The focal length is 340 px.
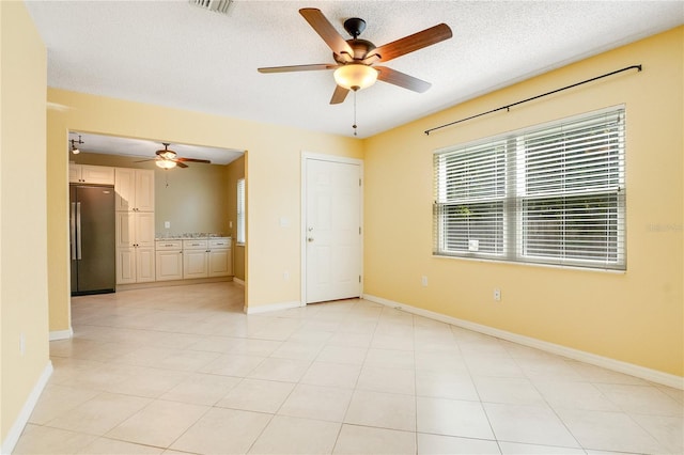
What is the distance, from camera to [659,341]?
2439 millimetres

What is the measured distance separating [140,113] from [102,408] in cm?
306

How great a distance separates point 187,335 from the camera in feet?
11.6

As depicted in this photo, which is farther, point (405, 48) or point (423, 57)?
point (423, 57)

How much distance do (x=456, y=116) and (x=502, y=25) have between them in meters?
1.58

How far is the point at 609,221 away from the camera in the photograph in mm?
2719

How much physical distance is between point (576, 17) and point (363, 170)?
3.37 meters

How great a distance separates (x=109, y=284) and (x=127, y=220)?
3.89ft

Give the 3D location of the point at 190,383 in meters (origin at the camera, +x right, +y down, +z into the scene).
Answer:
(-1.09, 1.13, 2.46)

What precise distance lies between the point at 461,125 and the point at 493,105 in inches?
16.2

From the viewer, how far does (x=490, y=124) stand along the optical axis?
3574mm

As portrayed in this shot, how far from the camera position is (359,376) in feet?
8.48

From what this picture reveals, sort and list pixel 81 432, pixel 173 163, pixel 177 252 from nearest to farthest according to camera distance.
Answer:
1. pixel 81 432
2. pixel 173 163
3. pixel 177 252

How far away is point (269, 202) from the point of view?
467cm

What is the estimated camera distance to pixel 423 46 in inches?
81.4

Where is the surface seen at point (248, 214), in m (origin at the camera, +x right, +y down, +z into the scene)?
(-1.24, -0.18, 4.50)

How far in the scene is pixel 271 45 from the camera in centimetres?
262

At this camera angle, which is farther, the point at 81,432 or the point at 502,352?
the point at 502,352

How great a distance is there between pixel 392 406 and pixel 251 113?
358 cm

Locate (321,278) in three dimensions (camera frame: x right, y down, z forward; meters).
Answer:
(-0.31, 0.76, 5.07)

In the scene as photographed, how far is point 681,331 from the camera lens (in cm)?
234

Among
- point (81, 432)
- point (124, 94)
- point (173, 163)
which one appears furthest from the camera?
point (173, 163)

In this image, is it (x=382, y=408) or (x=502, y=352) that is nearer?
(x=382, y=408)
